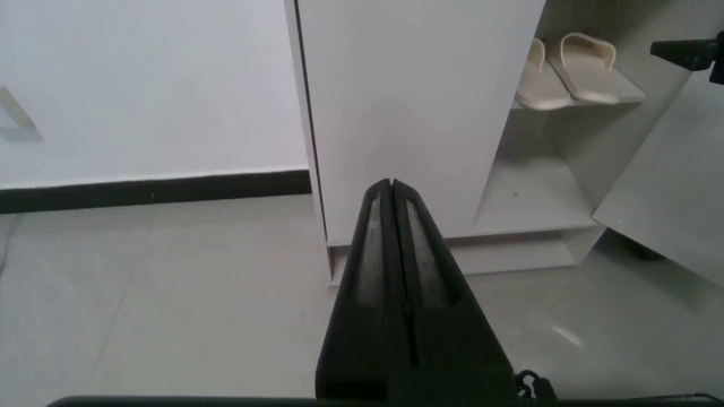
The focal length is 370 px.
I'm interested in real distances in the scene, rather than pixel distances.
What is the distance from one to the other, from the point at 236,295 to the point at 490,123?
1.469ft

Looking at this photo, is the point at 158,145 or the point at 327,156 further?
the point at 158,145

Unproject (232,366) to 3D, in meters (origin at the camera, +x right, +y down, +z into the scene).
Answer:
(-0.177, 0.223, 0.517)

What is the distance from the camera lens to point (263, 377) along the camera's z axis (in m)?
0.509

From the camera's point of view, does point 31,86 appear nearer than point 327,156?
No

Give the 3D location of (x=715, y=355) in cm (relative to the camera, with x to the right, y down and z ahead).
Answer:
(52.4, 21.5, 53.0)

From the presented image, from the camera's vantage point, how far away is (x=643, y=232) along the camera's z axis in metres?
0.485

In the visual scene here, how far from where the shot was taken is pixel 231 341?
21.22 inches

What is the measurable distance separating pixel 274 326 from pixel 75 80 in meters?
0.460

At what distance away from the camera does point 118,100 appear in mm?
553

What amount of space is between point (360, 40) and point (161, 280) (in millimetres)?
508

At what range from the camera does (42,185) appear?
0.647m

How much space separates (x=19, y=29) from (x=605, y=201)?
0.808 metres

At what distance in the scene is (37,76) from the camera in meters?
0.521

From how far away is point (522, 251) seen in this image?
615 mm

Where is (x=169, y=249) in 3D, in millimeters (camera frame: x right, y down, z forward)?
(-326, 70, 633)

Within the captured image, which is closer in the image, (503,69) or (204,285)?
(503,69)

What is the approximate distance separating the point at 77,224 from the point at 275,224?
1.196ft

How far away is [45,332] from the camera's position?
0.550 metres

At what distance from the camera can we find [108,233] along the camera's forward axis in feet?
2.146

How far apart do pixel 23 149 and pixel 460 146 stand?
0.689 m

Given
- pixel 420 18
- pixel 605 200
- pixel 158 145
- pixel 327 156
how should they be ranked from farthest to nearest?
pixel 158 145, pixel 605 200, pixel 327 156, pixel 420 18

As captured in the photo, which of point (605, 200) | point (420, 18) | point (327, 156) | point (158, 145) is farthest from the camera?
point (158, 145)
